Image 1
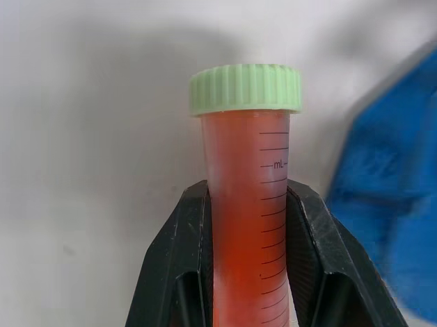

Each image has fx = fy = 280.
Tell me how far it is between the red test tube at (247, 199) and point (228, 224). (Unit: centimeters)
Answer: Point (228, 224) lies at a distance from the red test tube at (247, 199) of about 1.0 cm.
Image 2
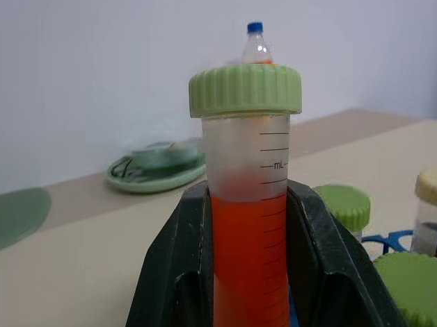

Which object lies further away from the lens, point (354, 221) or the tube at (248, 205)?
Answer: For point (354, 221) versus the tube at (248, 205), the deeper object is point (354, 221).
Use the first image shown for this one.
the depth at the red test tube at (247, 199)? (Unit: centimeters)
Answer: The camera is separated from the red test tube at (247, 199) by 7.7 cm.
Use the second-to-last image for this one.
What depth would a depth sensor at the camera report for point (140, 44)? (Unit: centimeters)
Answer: Relative to the camera, point (140, 44) sits at a depth of 10.8 cm.
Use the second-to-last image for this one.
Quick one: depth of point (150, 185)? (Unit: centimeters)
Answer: The picture puts point (150, 185) at a depth of 10.8 cm.
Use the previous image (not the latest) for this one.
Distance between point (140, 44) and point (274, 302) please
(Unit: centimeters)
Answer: The actual distance between point (140, 44) and point (274, 302) is close to 10.5 cm.
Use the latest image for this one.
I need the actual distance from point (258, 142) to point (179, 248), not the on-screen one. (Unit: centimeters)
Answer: The Euclidean distance from point (258, 142) to point (179, 248) measures 3.4 cm.
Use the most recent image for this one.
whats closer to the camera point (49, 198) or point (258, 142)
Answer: Checking point (49, 198) against point (258, 142), the one with less depth is point (258, 142).
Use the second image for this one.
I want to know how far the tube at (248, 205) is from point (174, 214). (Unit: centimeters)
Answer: The segment joining the tube at (248, 205) and point (174, 214) has a length of 2.1 cm.
